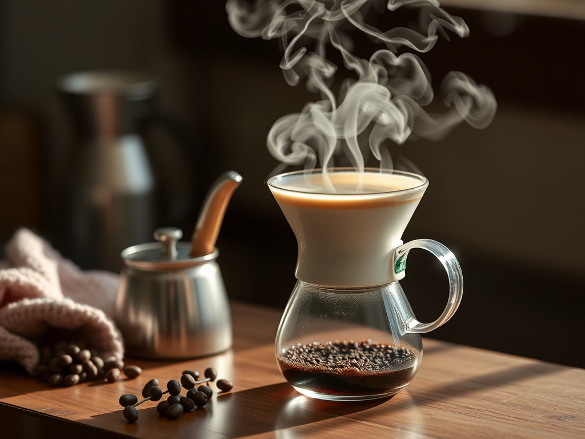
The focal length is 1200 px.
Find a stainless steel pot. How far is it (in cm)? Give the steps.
Position in the image: (172, 300)
Edge pixels: (148, 243), (196, 356)
Apparent size = √((196 - 148)² + (356 - 243)²) = 123 px
True size ≈ 9.1 cm
Depth = focal length × true size / apparent size = 1200 × 9.1 / 123 = 88.8 cm
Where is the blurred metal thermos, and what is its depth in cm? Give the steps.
Position in the image: (106, 167)
Edge pixels: (101, 267), (110, 71)
Apparent size = √((110 - 101)² + (267 - 71)²) = 196 px
True size ≈ 19.3 cm
Depth = focal length × true size / apparent size = 1200 × 19.3 / 196 = 118.2 cm
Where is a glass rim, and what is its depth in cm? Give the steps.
Position in the image: (351, 170)
Edge pixels: (266, 182), (428, 180)
Apparent size = √((428 - 266)² + (182 - 180)²) = 162 px
True size ≈ 10.7 cm
Depth = focal length × true size / apparent size = 1200 × 10.7 / 162 = 79.3 cm
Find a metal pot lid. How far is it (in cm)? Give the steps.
Position in the image: (164, 252)
Edge pixels: (120, 254), (219, 250)
Apparent size = √((219 - 120)² + (254 - 250)²) = 99 px
True size ≈ 7.4 cm
Depth = focal length × true size / apparent size = 1200 × 7.4 / 99 = 89.7 cm
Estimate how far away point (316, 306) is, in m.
0.796
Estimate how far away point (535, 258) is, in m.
1.142
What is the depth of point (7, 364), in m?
0.883
